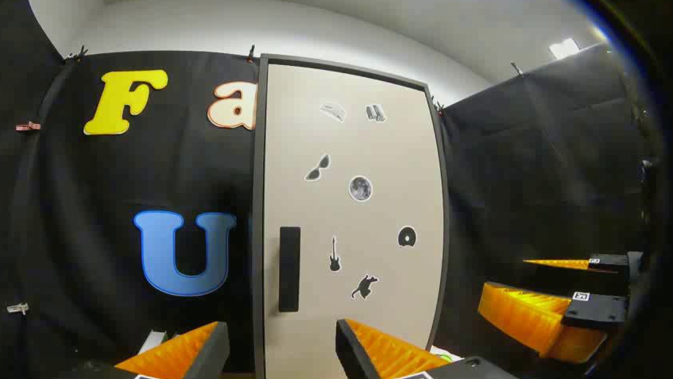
**Is the dark vertical handle at <289, 268> out past 20 centimeters from the camera?**
yes

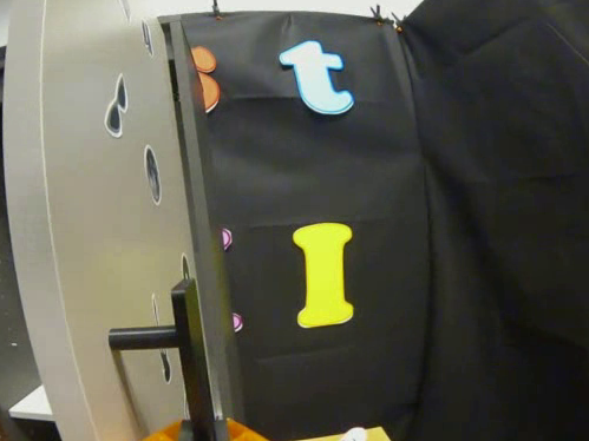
**Is the point at <190, 32> out past 160 centimeters from the camera?**
no

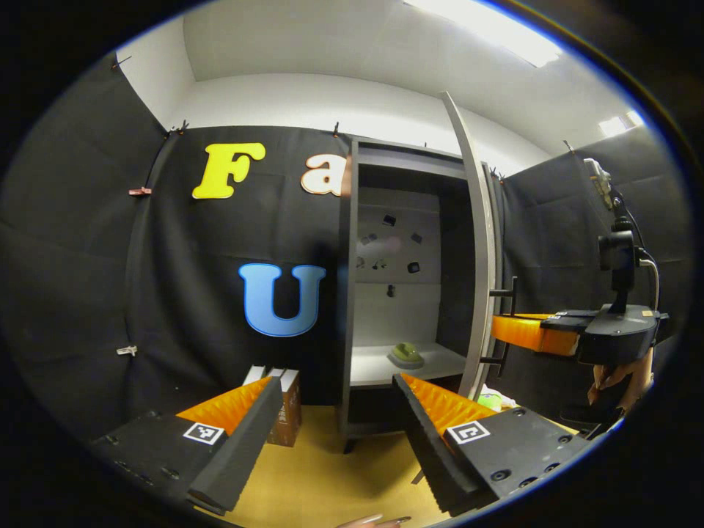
**Is the dark cabinet at <347, 293> out past 100 centimeters from the camera?**
no

